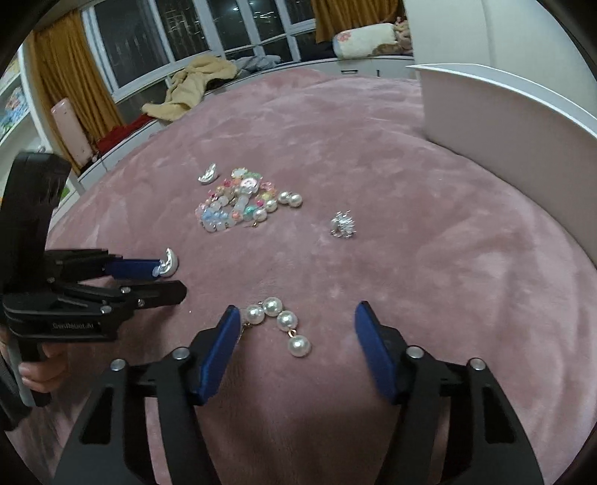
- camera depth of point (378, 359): 7.9 centimetres
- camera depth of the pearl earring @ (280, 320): 12.3 centimetres
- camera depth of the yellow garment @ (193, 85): 135.5 centimetres
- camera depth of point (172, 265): 17.0 centimetres
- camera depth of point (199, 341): 8.2 centimetres
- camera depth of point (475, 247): 11.5 centimetres
